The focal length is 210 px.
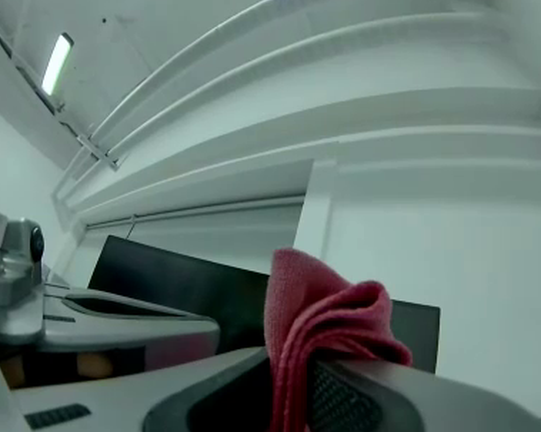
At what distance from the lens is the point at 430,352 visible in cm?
24.2

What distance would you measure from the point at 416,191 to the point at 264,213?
64.9 cm

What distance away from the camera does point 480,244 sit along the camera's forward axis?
1.353 feet

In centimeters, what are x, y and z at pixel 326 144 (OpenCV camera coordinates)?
(20.8, -27.4, 79.6)

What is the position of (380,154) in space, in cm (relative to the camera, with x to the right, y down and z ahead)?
(38.5, -22.6, 70.9)

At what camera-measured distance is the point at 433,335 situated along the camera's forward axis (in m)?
0.255

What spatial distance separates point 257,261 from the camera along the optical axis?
0.896 metres

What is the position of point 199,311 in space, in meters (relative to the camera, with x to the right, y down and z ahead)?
(-0.110, 0.142, 0.300)

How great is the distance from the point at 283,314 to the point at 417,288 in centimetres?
51.0

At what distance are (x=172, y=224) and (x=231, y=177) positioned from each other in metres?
0.690

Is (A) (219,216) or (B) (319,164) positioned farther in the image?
(A) (219,216)

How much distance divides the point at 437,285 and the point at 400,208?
0.802 feet

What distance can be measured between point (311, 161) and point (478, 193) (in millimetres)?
576

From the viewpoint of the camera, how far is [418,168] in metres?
0.610

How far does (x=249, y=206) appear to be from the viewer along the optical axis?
3.567ft

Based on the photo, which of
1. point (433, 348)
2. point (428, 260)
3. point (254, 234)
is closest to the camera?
point (433, 348)

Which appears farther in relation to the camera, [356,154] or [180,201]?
[180,201]

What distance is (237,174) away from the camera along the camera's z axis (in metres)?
0.971

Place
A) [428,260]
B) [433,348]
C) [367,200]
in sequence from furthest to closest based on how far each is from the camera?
[367,200] > [428,260] > [433,348]

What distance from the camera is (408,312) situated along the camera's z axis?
0.279 meters

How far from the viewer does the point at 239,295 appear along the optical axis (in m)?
0.310

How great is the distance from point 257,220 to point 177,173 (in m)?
0.663

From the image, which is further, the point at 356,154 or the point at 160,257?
the point at 356,154
